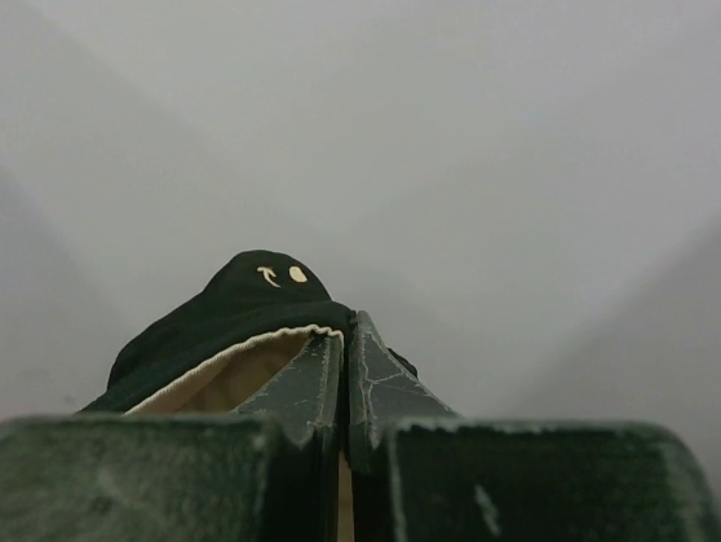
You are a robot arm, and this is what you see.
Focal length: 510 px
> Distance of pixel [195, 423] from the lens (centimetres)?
3.4 cm
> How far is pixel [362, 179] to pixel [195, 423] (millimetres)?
434 mm
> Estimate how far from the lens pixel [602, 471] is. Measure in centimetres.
3.3 cm
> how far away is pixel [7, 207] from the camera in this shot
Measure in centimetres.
53.3 cm
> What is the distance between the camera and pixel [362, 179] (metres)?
0.458 m
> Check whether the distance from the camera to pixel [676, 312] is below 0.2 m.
no
